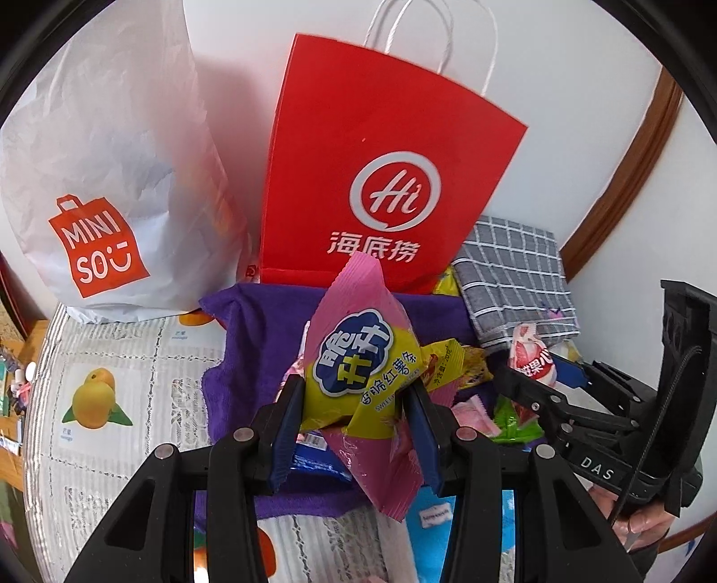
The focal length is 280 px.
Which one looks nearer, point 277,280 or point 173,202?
point 173,202

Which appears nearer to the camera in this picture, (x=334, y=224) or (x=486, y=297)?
(x=334, y=224)

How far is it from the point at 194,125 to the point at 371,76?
137mm

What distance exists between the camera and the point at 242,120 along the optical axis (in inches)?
8.91

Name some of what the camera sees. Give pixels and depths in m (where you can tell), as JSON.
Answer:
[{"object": "red paper bag", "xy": [377, 180], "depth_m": 0.213}, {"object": "fruit-print cover", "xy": [112, 395]}, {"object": "white Miniso plastic bag", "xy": [103, 189]}, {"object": "purple towel", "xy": [265, 341], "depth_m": 0.264}]

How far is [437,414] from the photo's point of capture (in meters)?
0.09

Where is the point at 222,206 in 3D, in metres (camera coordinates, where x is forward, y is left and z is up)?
(0.221, 0.121, 0.097)

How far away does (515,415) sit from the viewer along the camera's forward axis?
234mm

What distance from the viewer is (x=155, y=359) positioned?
0.713ft

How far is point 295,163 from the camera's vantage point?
7.35 inches

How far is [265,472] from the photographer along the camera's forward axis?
65mm

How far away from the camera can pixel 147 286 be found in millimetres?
193

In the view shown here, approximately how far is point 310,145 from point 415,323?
0.24 meters

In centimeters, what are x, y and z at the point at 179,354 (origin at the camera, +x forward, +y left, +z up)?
(23.0, 17.1, -4.3)

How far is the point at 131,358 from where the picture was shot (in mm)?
207

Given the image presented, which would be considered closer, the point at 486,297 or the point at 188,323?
the point at 188,323

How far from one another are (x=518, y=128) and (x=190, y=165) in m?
0.29

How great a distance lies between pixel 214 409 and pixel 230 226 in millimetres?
168
